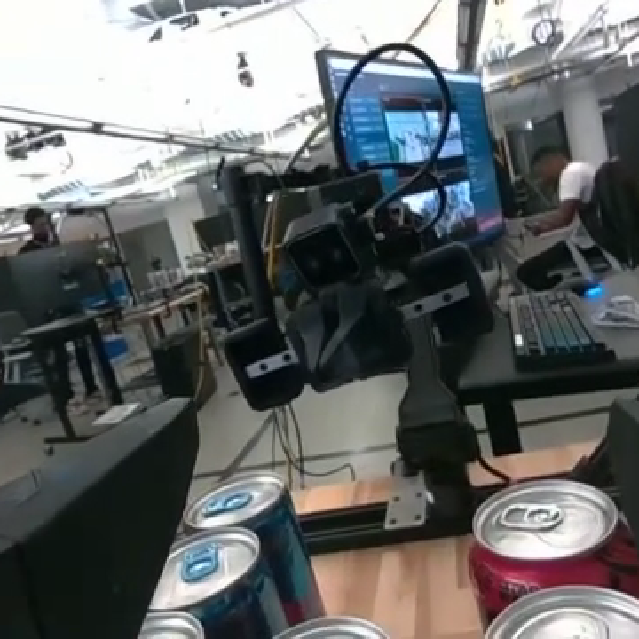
Input: To get the tool pointing straight at the silver-topped can near 570,611, which way do I go and by how much (cm)?
Output: 5.7 to the right; 8.2 down
Input: how far left or right do the fingers have to go to be in line with the red can near 554,540
Give it in cm.
Output: 6.4 to the right
Input: At what distance from the camera does the red can near 554,540 appear (cm)? Just the number.
Output: 20.2
Input: If we only count the gripper's forward direction, how far is the silver-topped can near 570,611 from the fingertips (cm)? Just the number.
Output: 3.3
